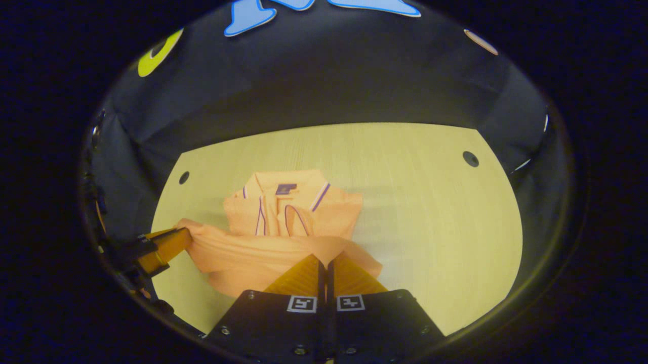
Query: Need depth of pixel x=316, y=127 from the camera. (in centimeters)
Result: 39.1
Query: Under 60 cm from the camera, pixel x=409, y=185?
Result: Yes.
Query: Give me the range from the camera to pixel x=331, y=279. (in centimeters)
Result: 10.1
Query: Straight-line distance, pixel x=331, y=279 to pixel x=409, y=185? (in centimeters)
Result: 25.0
Query: Distance of pixel x=400, y=169 from the lens? (in centimeters)
Result: 29.4
Query: Tell me if pixel x=413, y=199 is nearer to the camera than 60 cm.
Result: Yes.
Query: Say the depth of pixel x=403, y=175. (in centimeters)
Result: 28.7
